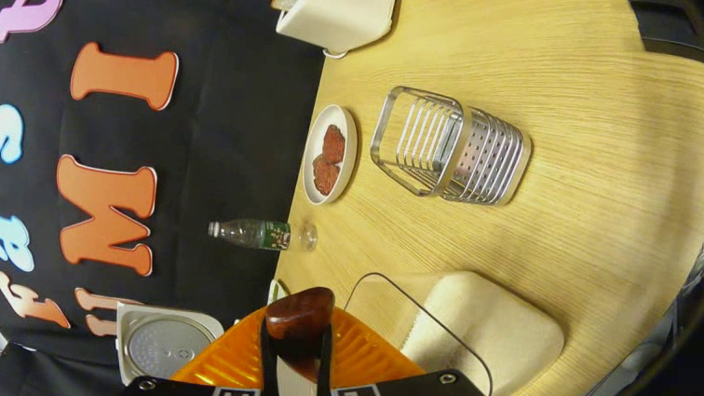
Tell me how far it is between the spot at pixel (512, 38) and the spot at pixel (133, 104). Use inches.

30.9

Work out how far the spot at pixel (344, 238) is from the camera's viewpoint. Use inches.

21.0

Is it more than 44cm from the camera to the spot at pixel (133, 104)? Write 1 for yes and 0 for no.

1

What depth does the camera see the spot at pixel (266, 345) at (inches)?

3.8

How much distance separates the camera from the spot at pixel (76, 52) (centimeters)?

42.9

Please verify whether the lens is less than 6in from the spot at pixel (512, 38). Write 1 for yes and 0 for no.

0

